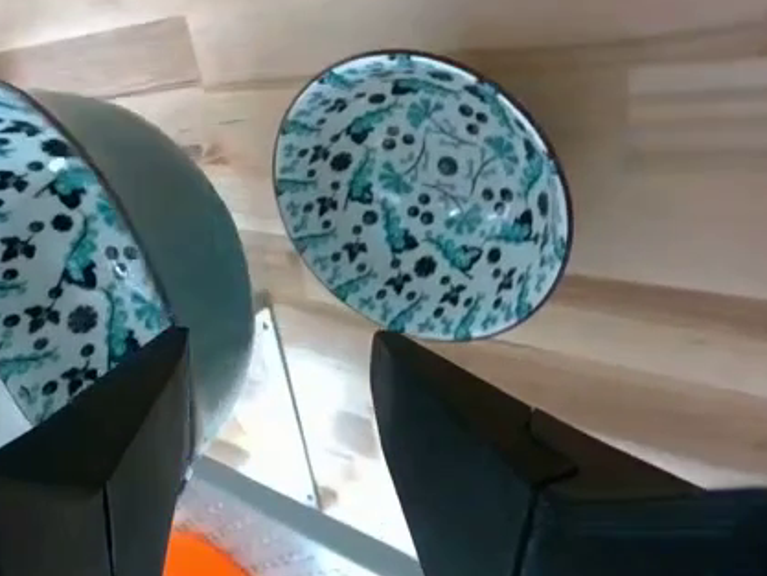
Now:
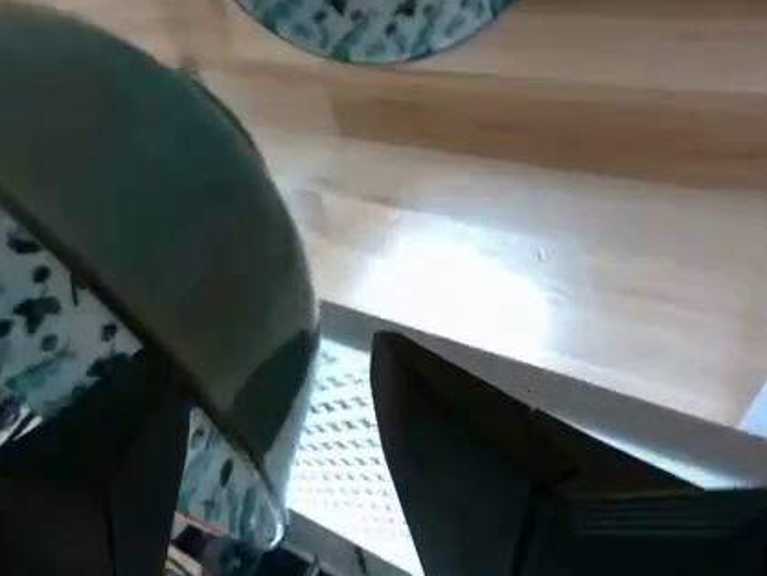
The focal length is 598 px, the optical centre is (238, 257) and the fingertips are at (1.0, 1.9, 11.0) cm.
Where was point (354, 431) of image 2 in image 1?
out of view
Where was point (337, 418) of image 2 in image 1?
out of view
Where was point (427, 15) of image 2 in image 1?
[468, 307]
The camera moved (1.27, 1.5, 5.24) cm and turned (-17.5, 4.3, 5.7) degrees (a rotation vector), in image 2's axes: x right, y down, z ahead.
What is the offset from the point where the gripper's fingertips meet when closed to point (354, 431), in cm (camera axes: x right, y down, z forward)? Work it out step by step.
Same point in image 1: out of view, so can't triangulate
Depth by eye ≈ 22.6 cm
Right of the camera = (x − centre x) × depth ÷ focal length = (354 − 238) × 22.6 ÷ 598 = 4.4 cm
Down from the camera = (y − centre y) × depth ÷ focal length = (431 − 257) × 22.6 ÷ 598 = 6.6 cm
From the fingertips = (right, down, depth) − fingertips = (4.4, 6.6, 22.6) − (1.0, 1.9, 11.0) = (3.4, 4.7, 11.6) cm
Would the fingertips close on that exact spot? no
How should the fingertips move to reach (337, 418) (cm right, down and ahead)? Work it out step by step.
Same point in image 1: out of view, so can't triangulate
Depth by eye ≈ 22.4 cm
Right of the camera = (x − centre x) × depth ÷ focal length = (337 − 238) × 22.4 ÷ 598 = 3.7 cm
Down from the camera = (y − centre y) × depth ÷ focal length = (418 − 257) × 22.4 ÷ 598 = 6.0 cm
From the fingertips = (right, down, depth) − fingertips = (3.7, 6.0, 22.4) − (1.0, 1.9, 11.0) = (2.7, 4.1, 11.4) cm
Would the fingertips close on that exact spot? no
